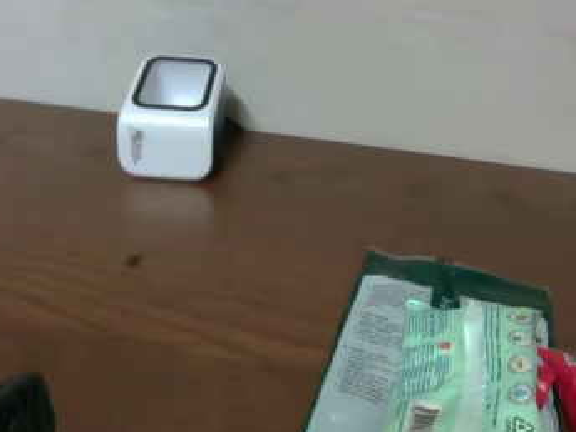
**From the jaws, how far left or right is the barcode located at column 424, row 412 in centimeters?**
Something like 5 cm right.

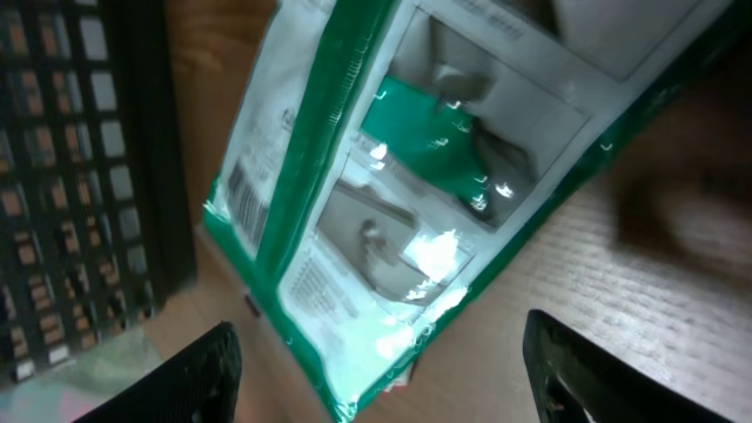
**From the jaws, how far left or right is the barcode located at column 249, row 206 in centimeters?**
Something like 5 cm left.

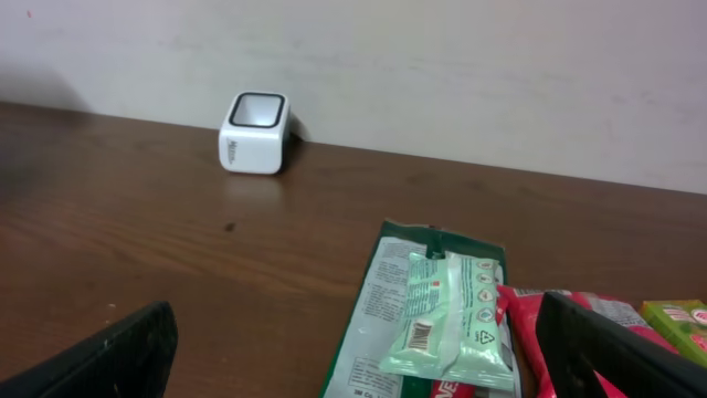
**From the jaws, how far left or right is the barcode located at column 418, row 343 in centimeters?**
Something like 5 cm right.

